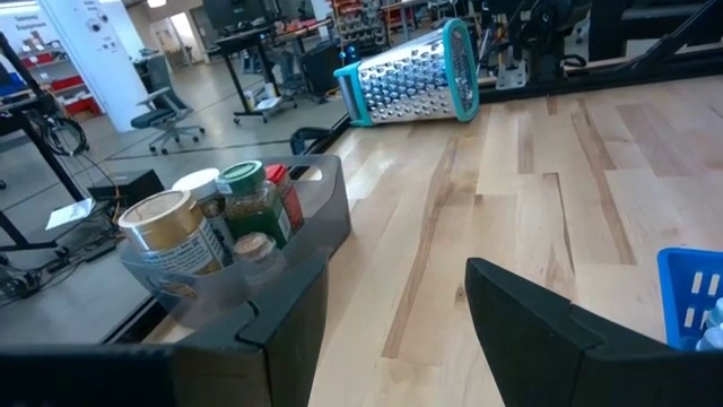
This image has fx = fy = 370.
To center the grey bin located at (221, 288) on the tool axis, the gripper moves 117 millimeters left and 94 millimeters down.
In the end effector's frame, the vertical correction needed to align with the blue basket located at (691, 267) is 47 millimeters down.
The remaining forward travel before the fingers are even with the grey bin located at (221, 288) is 138 millimeters.
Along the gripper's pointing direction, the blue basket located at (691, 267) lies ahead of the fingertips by 86 millimeters.
